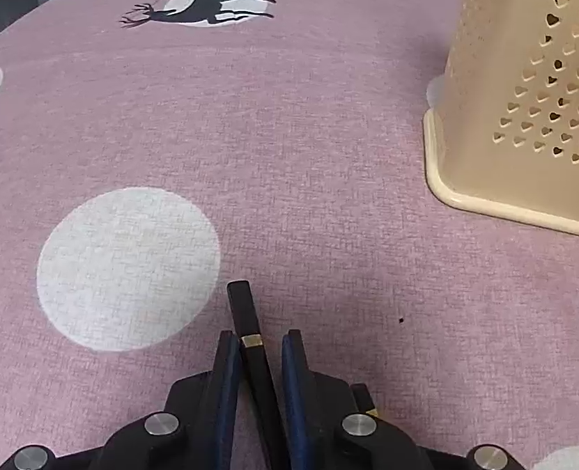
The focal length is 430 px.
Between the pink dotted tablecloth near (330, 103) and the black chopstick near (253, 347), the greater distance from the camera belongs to the pink dotted tablecloth.
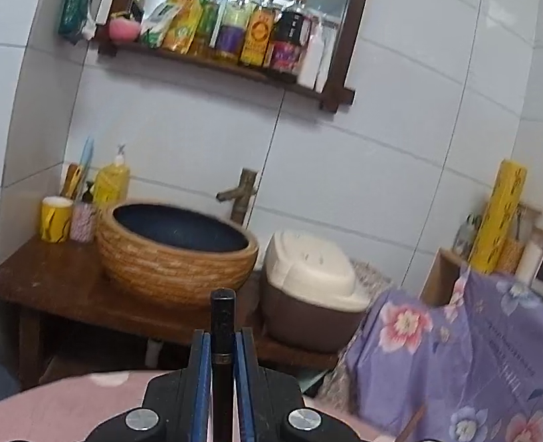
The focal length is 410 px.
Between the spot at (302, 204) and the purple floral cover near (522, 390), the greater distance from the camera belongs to the spot at (302, 204).
